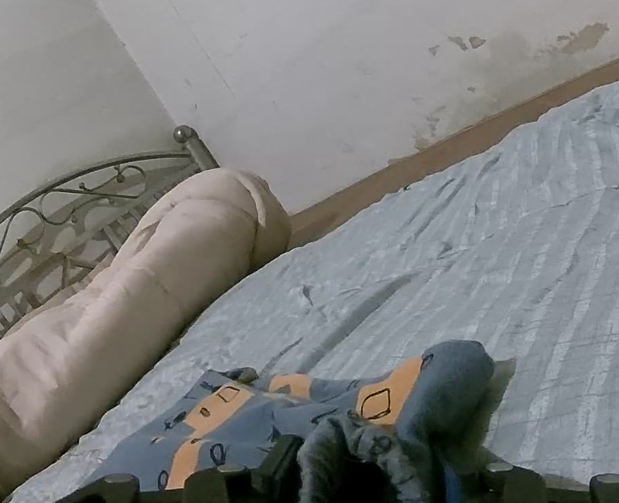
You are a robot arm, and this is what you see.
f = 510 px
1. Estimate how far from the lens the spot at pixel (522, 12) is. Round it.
45 inches
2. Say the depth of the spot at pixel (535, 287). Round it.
8 inches
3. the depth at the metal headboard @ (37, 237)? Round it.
64 inches
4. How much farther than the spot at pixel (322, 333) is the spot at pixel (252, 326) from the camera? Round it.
8 inches
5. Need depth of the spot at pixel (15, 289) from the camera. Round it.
60 inches
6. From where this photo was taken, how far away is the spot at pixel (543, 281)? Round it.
8 inches
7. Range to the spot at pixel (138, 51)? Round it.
81 inches
